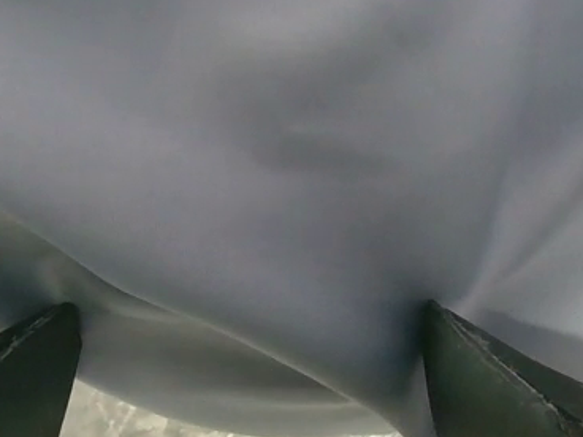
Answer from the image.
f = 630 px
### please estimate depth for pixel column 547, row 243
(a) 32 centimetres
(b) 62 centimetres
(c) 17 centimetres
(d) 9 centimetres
(c) 17 centimetres

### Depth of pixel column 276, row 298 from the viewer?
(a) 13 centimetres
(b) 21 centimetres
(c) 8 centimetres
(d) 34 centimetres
(a) 13 centimetres

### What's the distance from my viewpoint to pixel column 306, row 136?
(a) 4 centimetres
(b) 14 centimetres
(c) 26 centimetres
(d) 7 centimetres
(b) 14 centimetres

